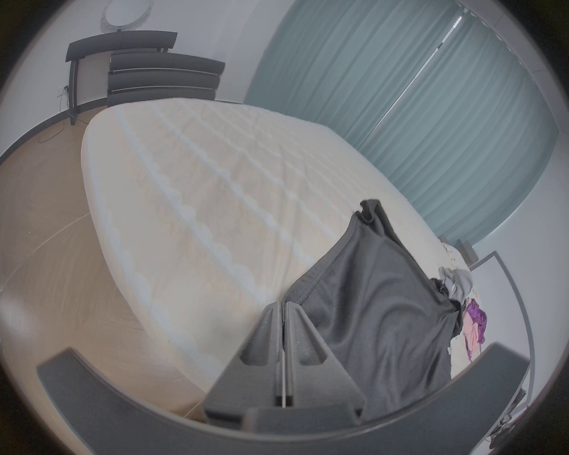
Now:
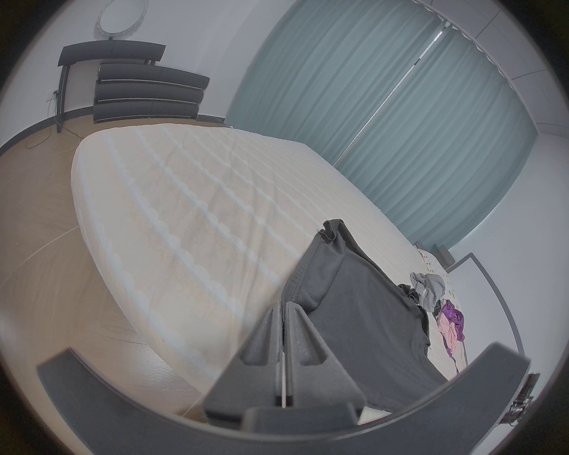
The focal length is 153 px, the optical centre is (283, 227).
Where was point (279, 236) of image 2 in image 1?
[313, 214]
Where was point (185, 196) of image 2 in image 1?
[204, 164]
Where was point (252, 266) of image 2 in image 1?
[285, 246]
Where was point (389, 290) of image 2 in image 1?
[423, 283]
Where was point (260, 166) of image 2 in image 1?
[286, 141]
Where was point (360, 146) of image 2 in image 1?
[385, 131]
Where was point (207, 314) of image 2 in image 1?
[228, 307]
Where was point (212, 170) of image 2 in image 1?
[235, 140]
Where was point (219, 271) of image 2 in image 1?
[245, 251]
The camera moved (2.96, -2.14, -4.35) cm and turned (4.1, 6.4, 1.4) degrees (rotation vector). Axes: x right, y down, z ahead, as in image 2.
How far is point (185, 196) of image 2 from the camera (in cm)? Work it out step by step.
In image 1: (204, 164)
Lens distortion: too large to triangulate
Depth by eye ≈ 23.0 cm
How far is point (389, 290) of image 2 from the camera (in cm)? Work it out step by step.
In image 1: (423, 283)
Lens distortion: too large to triangulate
Depth by eye ≈ 36.7 cm
